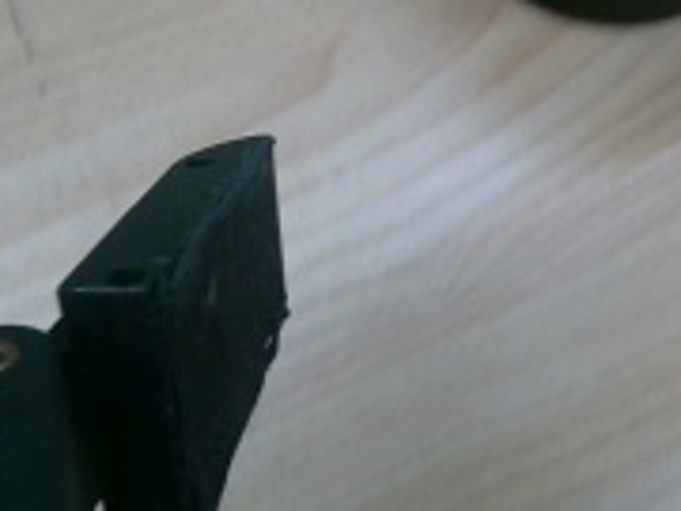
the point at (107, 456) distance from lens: 83 mm
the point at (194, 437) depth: 83 mm
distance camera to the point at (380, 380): 173 mm
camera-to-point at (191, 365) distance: 82 mm
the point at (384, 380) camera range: 173 mm
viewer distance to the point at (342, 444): 169 mm
